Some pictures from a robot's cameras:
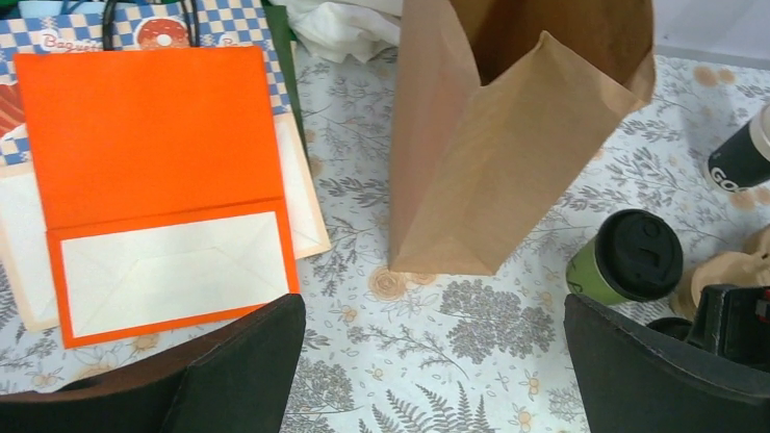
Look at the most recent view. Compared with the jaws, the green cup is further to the right in the image.
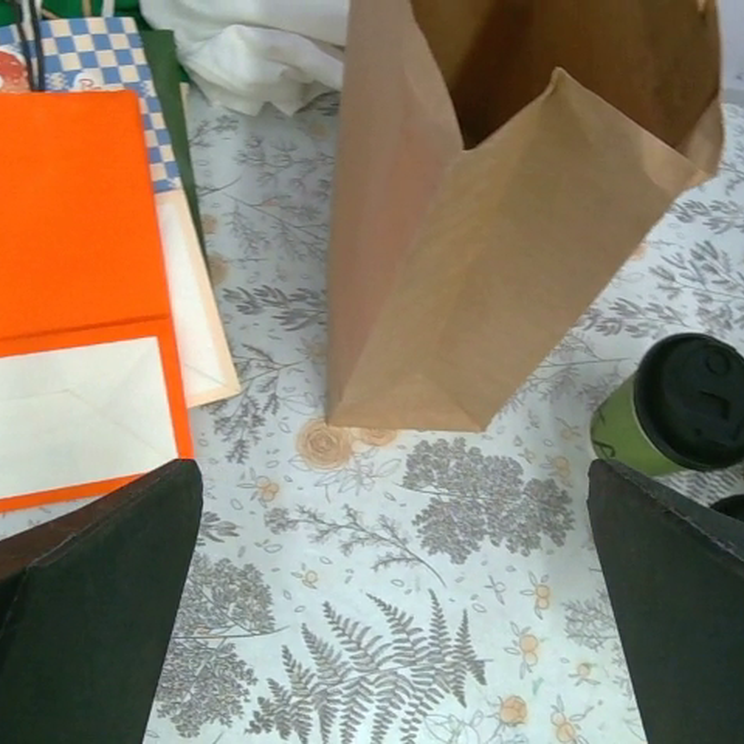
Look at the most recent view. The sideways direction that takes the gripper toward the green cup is right.
